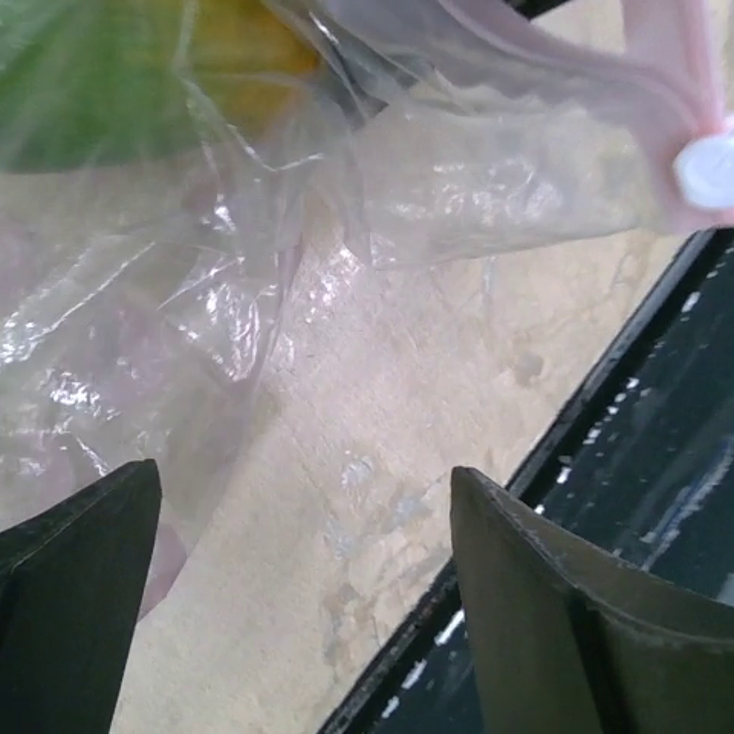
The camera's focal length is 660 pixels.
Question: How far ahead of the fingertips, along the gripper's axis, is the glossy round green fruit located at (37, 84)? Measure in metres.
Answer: 0.08

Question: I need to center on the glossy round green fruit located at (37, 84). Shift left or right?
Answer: left

